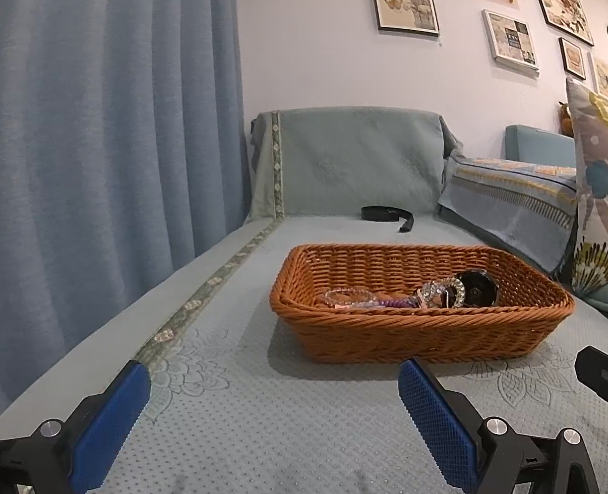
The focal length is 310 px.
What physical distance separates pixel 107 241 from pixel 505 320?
559mm

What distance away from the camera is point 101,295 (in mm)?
449

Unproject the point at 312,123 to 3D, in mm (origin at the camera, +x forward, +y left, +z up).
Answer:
(1191, -41, 501)

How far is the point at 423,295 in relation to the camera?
0.298 metres

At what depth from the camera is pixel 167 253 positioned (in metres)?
0.658

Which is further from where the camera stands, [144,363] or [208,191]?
[208,191]

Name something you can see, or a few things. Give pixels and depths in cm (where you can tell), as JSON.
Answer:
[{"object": "clear bracelet", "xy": [343, 298]}, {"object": "dark round bangle", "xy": [479, 288]}, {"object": "black strap", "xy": [386, 214]}, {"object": "crystal bead bracelet", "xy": [444, 290]}, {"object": "blue curtain", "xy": [48, 144], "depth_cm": 34.0}, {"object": "brown wicker basket", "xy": [421, 330], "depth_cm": 21.8}]

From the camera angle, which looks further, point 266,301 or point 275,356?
point 266,301

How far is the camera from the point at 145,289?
62.8cm

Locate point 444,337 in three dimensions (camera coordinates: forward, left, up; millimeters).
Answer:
(225, -115, -70)

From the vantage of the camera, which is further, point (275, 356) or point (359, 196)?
point (359, 196)

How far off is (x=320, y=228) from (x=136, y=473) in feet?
2.615

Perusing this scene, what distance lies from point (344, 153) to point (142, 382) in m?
1.179

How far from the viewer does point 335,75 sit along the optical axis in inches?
49.42

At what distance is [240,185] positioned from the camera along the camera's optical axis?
121.5 cm

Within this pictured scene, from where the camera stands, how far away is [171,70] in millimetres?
644

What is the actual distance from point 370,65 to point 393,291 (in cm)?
125.0

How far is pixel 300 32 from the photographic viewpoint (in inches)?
47.64
